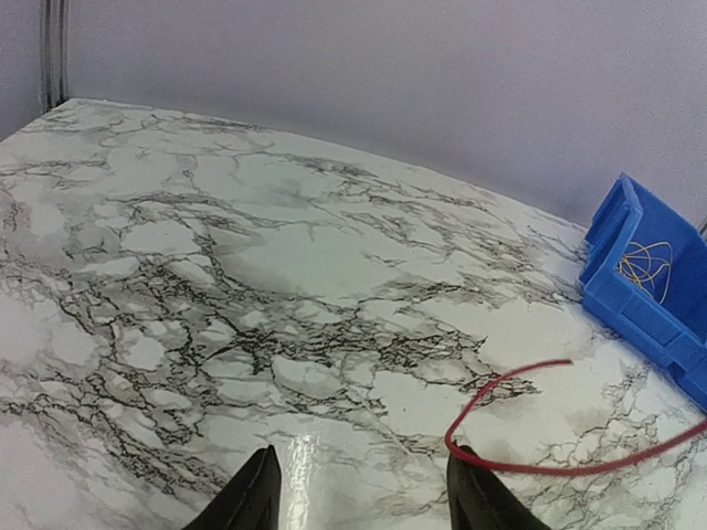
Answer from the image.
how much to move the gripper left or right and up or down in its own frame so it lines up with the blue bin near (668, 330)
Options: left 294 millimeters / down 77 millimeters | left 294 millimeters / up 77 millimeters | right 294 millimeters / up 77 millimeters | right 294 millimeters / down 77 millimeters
right 294 millimeters / down 77 millimeters

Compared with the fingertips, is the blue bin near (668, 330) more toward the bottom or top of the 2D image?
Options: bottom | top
top

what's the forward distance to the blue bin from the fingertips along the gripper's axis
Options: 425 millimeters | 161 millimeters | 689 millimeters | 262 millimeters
161 millimeters

